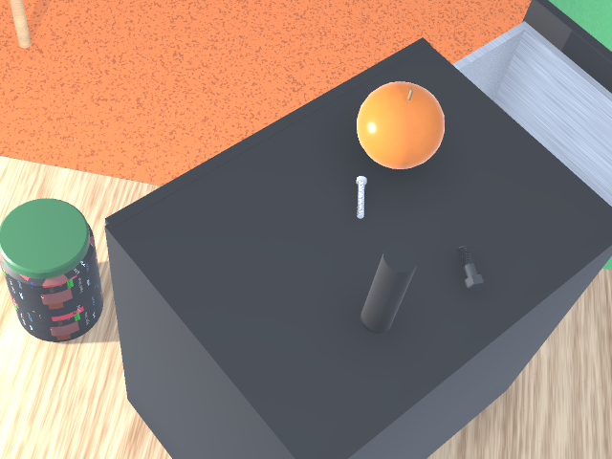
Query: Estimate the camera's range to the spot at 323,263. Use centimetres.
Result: 64.1 cm.
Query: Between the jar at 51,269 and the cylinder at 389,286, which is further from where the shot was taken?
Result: The jar.
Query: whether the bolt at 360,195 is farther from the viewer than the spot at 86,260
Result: No.
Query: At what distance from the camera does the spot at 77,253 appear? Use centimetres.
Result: 82.6 cm.
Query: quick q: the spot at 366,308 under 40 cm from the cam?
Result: No.
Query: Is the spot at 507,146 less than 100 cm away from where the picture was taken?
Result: Yes.
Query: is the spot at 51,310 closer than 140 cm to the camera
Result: Yes.
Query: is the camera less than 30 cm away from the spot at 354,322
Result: No.
